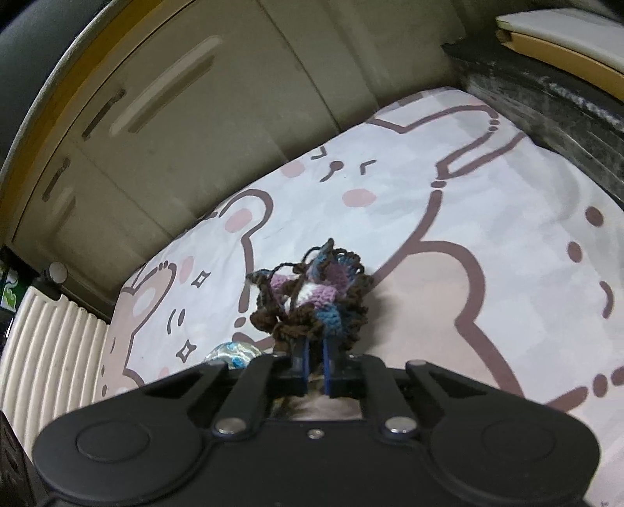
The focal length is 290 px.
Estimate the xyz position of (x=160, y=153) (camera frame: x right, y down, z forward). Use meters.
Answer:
(-0.241, -0.179, 0.370)

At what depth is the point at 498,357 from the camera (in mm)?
146

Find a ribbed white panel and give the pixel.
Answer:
(47,351)

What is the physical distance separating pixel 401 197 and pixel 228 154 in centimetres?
27.6

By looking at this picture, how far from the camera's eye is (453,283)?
189 millimetres

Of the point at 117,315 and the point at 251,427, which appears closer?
the point at 251,427

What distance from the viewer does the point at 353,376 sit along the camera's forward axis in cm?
9.2

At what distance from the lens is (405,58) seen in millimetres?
317

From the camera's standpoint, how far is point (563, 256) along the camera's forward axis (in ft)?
0.499

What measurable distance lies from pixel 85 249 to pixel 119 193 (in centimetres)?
17.6

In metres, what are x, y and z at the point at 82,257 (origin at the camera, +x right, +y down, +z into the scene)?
(-0.502, -0.027, 0.467)

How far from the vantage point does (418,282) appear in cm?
20.4

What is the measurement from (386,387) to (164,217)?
1.621ft

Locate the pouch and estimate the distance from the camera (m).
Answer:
(234,351), 0.201 m

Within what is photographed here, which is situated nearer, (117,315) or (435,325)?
(435,325)

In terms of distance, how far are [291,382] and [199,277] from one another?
0.302 meters

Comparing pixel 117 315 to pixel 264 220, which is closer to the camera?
pixel 264 220

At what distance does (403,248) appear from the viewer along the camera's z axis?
0.227 meters

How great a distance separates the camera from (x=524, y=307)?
0.152 metres
